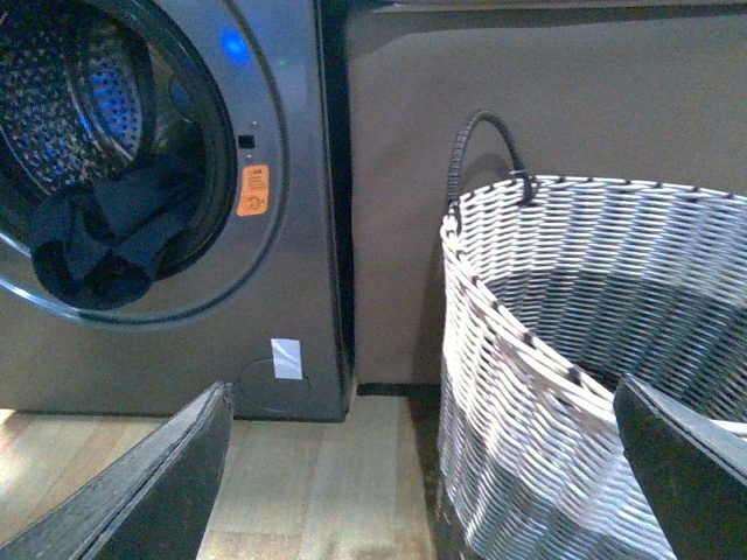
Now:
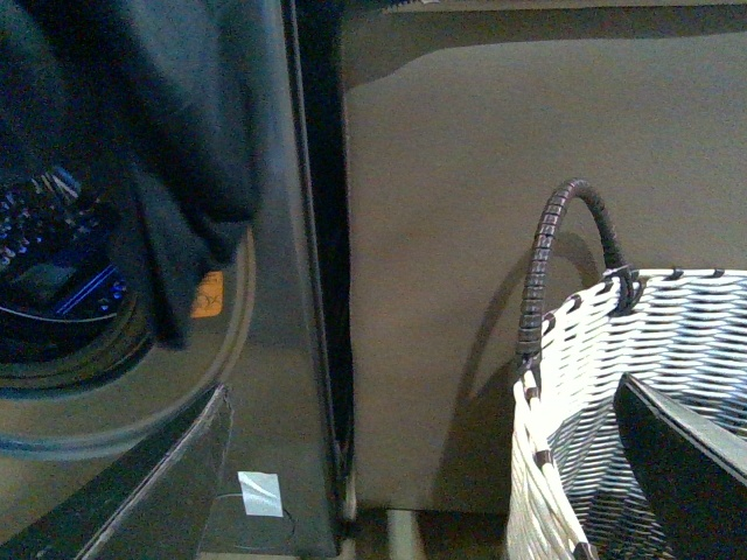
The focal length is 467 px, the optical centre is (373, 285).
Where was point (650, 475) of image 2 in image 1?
on the gripper
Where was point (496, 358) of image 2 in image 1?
hidden
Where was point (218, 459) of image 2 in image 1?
on the gripper
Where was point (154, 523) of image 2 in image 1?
on the gripper
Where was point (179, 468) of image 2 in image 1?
on the gripper
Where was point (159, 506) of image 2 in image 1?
on the gripper
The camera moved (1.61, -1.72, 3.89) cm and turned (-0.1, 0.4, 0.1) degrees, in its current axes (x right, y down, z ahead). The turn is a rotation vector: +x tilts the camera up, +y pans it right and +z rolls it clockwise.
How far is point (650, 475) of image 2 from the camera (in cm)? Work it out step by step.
Same point in image 1: it moves with the camera, so can't triangulate
Depth by eye ≈ 8.7 cm
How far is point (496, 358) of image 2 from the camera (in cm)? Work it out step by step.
Same point in image 1: hidden, so can't triangulate
Depth by eye ≈ 36.4 cm
